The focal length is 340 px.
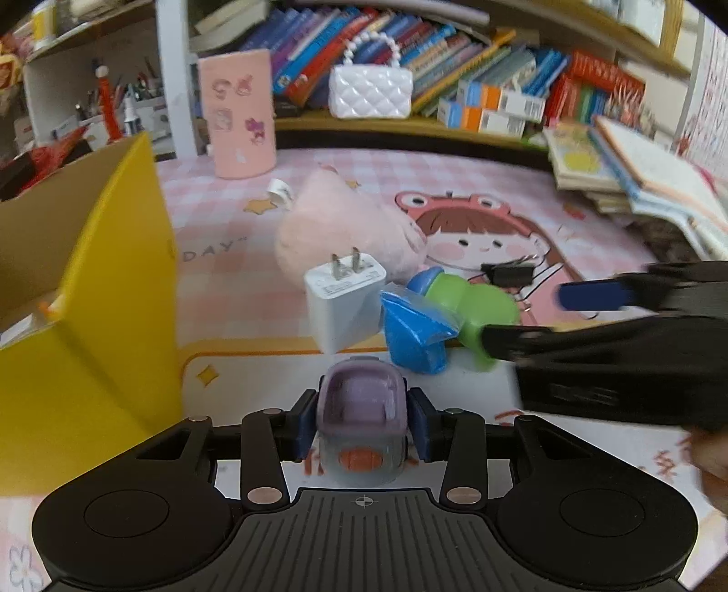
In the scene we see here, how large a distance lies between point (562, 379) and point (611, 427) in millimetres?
147

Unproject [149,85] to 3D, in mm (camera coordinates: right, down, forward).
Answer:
(-449, -472, 477)

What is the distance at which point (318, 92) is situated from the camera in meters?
0.460

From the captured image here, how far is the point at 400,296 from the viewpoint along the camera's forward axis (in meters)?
0.186

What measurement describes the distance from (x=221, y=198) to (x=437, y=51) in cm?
41.0

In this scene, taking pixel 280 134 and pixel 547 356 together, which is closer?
pixel 547 356

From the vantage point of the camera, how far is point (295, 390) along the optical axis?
19.2 cm

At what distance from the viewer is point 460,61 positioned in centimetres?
42.9

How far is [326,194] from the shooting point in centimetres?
20.2

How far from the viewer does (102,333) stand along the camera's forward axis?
0.303 ft

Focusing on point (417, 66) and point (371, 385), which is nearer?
point (371, 385)

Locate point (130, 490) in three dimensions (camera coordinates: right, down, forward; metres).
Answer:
(-0.050, 0.038, 0.052)

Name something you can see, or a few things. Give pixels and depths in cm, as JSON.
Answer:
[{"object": "white plug charger", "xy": [344, 305], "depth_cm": 18.5}, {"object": "pink plush pig", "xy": [350, 232], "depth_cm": 19.5}, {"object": "green bottle", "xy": [473, 310], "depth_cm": 19.3}, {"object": "blue packet", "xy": [417, 334], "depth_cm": 18.0}, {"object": "white quilted handbag", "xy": [371, 91], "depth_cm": 42.2}, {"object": "yellow cardboard box", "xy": [77, 291], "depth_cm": 7.9}]

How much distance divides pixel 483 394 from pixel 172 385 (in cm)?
18.4

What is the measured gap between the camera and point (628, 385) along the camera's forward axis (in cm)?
7.5

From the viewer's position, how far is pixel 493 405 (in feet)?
0.631

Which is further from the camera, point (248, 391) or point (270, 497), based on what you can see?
point (248, 391)

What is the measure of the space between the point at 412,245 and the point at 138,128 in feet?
1.921
